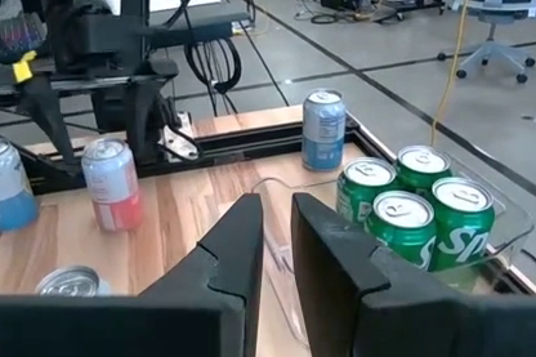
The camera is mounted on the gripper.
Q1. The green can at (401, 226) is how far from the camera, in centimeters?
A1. 37.9

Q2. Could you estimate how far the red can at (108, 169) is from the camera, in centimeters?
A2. 52.9

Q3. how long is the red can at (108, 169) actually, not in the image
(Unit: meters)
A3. 0.128

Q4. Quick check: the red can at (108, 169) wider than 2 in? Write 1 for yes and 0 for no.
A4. 1

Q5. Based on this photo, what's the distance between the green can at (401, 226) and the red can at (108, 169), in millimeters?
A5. 346

